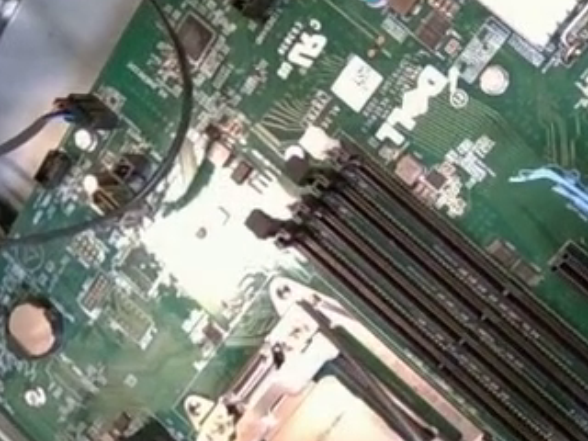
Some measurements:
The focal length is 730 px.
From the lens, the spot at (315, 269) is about 23 centimetres away.
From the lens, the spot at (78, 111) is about 25 centimetres away.
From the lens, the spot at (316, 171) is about 22 centimetres away.
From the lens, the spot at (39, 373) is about 29 centimetres away.
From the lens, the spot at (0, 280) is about 29 centimetres away.
